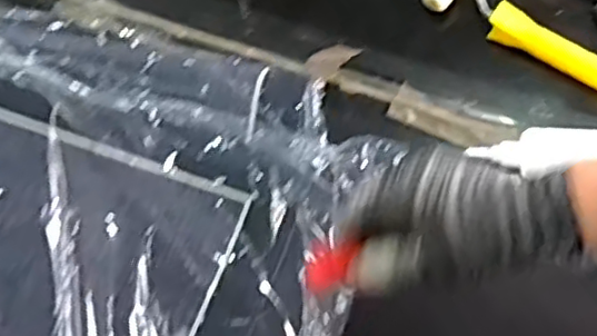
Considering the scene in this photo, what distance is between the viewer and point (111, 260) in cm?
59.9

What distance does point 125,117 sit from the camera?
2.045 feet

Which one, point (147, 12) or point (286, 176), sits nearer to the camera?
point (286, 176)

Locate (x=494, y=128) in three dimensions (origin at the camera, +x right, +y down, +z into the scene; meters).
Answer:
(0.173, -0.034, 0.602)

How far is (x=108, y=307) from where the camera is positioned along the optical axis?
590 mm

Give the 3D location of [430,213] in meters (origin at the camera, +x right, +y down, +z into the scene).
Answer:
(0.077, 0.026, 0.402)

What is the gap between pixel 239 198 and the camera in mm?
594

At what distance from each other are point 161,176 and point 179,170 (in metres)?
0.015

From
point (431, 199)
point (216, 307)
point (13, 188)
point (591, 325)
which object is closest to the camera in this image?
point (431, 199)

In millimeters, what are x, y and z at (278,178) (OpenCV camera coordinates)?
(-14, 7, 583)

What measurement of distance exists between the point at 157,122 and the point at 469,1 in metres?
0.301

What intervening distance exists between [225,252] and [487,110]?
0.256 m

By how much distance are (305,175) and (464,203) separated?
0.645 feet

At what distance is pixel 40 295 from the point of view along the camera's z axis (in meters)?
0.610

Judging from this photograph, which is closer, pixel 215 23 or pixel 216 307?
pixel 216 307

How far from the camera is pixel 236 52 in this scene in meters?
0.660

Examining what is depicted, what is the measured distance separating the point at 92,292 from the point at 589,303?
38.3cm

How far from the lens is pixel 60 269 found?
611 mm

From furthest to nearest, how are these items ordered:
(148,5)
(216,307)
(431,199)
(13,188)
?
(148,5), (13,188), (216,307), (431,199)

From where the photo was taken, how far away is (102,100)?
0.635m

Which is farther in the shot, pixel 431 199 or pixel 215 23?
pixel 215 23

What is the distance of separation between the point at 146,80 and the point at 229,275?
19.1 centimetres

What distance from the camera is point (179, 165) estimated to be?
2.002 ft
